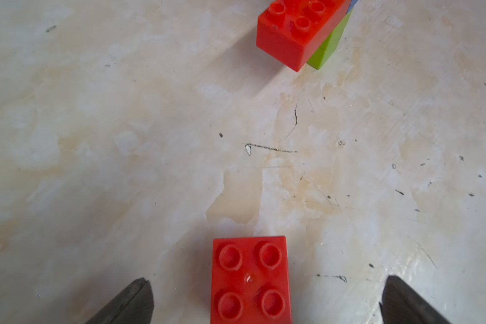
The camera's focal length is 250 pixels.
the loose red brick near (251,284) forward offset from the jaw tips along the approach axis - 0.6 cm
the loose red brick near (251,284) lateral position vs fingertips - left 0.5 cm
